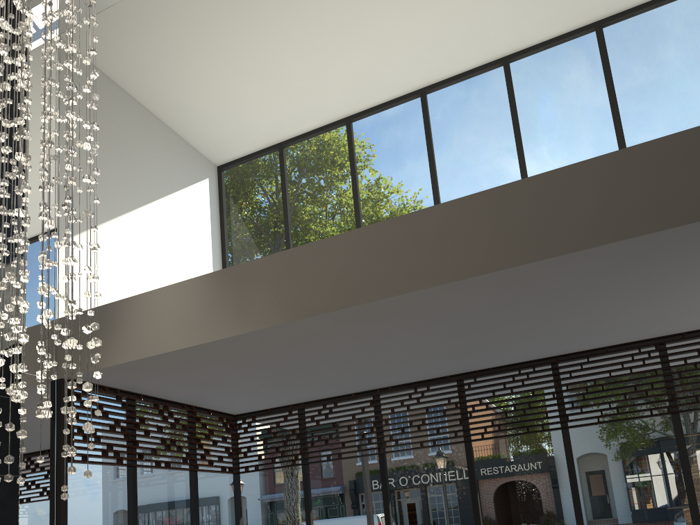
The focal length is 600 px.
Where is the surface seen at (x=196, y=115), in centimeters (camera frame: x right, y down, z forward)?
(-165, -153, 699)

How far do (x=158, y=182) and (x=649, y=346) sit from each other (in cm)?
502

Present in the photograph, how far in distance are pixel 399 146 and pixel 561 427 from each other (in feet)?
11.2

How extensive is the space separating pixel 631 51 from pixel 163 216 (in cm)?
476

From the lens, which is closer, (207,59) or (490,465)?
(490,465)

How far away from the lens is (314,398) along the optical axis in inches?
238

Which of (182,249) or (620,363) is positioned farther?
(182,249)

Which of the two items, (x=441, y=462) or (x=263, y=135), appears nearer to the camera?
(x=441, y=462)

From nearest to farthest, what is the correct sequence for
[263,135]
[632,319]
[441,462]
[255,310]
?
[255,310] < [632,319] < [441,462] < [263,135]

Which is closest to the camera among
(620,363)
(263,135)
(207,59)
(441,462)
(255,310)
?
(255,310)

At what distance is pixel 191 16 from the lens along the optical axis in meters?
5.86

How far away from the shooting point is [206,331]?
413 cm

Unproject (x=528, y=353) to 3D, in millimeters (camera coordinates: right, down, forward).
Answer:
(1532, 766, 5116)

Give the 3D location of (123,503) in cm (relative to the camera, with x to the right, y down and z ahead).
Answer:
(-193, 200, 475)

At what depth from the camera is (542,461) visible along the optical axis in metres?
5.06

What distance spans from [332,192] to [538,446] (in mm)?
3556

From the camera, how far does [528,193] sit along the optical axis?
11.6 feet

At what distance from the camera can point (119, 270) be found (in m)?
5.65

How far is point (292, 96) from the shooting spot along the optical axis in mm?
6874

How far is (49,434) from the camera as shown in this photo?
436 cm

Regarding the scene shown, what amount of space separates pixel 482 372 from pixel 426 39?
127 inches

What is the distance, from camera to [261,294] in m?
4.04

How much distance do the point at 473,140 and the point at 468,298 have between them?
3103mm
